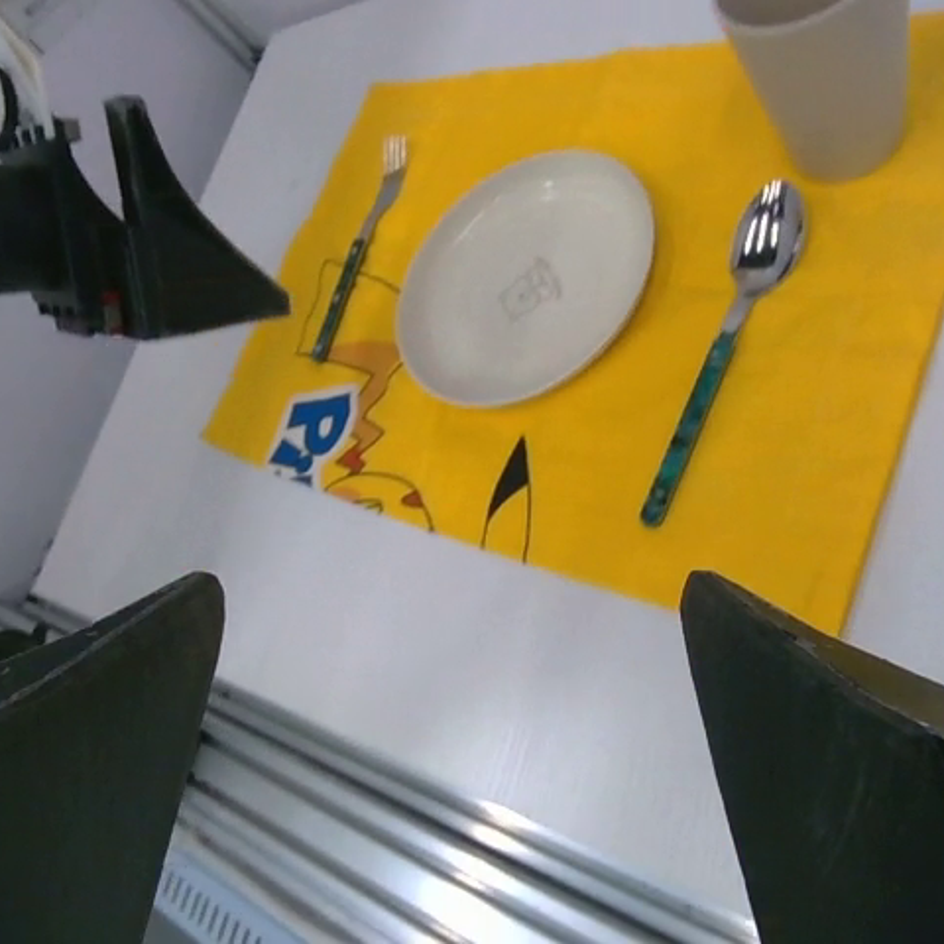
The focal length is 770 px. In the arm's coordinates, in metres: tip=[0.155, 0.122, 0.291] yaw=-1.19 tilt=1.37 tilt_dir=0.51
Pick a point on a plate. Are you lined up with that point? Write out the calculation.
Plate: at (530, 276)
Where the gripper would land, going straight down: (771, 746)
Error right in the image ~ -0.109 m
Error up in the image ~ 0.326 m
Image right, in the arm's axes = (cos(yaw), sin(yaw)) = (cos(-1.19), sin(-1.19)) = (0.372, -0.928)
Image up, in the arm's axes = (-sin(yaw), cos(yaw)) = (0.928, 0.372)
Move = error right * image right + error up * image up = -0.109 * (0.372, -0.928) + 0.326 * (0.928, 0.372) = (0.262, 0.222) m
Goal = tip + move = (0.155, 0.122) + (0.262, 0.222) = (0.417, 0.344) m
Length of the move = sqrt(0.262**2 + 0.222**2) = 0.343 m
Lined up (within 0.02 m)? 0.343 >= 0.02, so no
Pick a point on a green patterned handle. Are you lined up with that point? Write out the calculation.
Green patterned handle: at (716, 362)
Where the gripper would land, going straight down: (771, 746)
Error right in the image ~ 0.008 m (measured parallel to the ground, though from here the point appears left of the landing spot)
Error up in the image ~ 0.208 m
Image right, in the arm's axes = (cos(yaw), sin(yaw)) = (cos(-1.19), sin(-1.19)) = (0.372, -0.928)
Image up, in the arm's axes = (-sin(yaw), cos(yaw)) = (0.928, 0.372)
Move = error right * image right + error up * image up = 0.008 * (0.372, -0.928) + 0.208 * (0.928, 0.372) = (0.196, 0.070) m
Goal = tip + move = (0.155, 0.122) + (0.196, 0.070) = (0.351, 0.192) m
Length of the move = sqrt(0.196**2 + 0.070**2) = 0.208 m
Lined up (within 0.02 m)? 0.208 >= 0.02, so no
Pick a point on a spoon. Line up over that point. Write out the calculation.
Spoon: at (773, 225)
Where the gripper would land, going straight down: (771, 746)
Error right in the image ~ 0.055 m
Error up in the image ~ 0.275 m
Image right, in the arm's axes = (cos(yaw), sin(yaw)) = (cos(-1.19), sin(-1.19)) = (0.372, -0.928)
Image up, in the arm's axes = (-sin(yaw), cos(yaw)) = (0.928, 0.372)
Move = error right * image right + error up * image up = 0.055 * (0.372, -0.928) + 0.275 * (0.928, 0.372) = (0.276, 0.051) m
Goal = tip + move = (0.155, 0.122) + (0.276, 0.051) = (0.431, 0.173) m
Length of the move = sqrt(0.276**2 + 0.051**2) = 0.281 m
Already lined up (within 0.02 m)? 0.281 >= 0.02, so no
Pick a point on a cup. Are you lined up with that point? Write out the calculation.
Cup: at (826, 59)
Where the gripper would land, going straight down: (771, 746)
Error right in the image ~ 0.100 m
Error up in the image ~ 0.293 m
Image right, in the arm's axes = (cos(yaw), sin(yaw)) = (cos(-1.19), sin(-1.19)) = (0.372, -0.928)
Image up, in the arm's axes = (-sin(yaw), cos(yaw)) = (0.928, 0.372)
Move = error right * image right + error up * image up = 0.100 * (0.372, -0.928) + 0.293 * (0.928, 0.372) = (0.309, 0.016) m
Goal = tip + move = (0.155, 0.122) + (0.309, 0.016) = (0.464, 0.138) m
Length of the move = sqrt(0.309**2 + 0.016**2) = 0.309 m
Lined up (within 0.02 m)? 0.309 >= 0.02, so no
